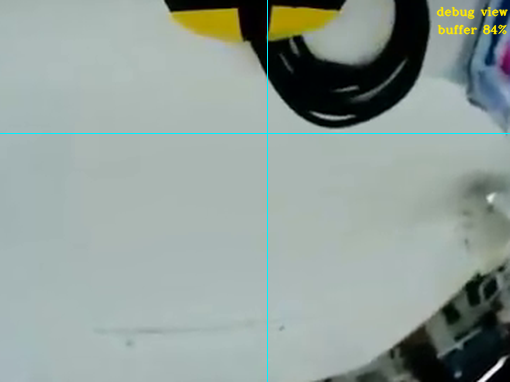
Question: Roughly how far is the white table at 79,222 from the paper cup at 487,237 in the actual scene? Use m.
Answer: 0.354

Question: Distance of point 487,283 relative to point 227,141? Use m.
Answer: 3.684

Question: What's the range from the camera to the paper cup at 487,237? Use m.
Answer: 0.233

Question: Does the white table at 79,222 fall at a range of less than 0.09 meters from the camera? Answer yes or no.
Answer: no

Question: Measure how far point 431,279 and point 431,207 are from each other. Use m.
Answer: 0.244

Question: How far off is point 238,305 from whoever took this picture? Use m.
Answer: 0.297

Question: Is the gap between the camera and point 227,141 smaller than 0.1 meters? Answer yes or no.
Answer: no

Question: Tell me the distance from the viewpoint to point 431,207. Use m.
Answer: 0.270

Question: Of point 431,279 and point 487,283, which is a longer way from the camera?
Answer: point 487,283

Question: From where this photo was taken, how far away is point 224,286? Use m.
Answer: 0.264

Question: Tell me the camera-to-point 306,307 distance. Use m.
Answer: 0.346

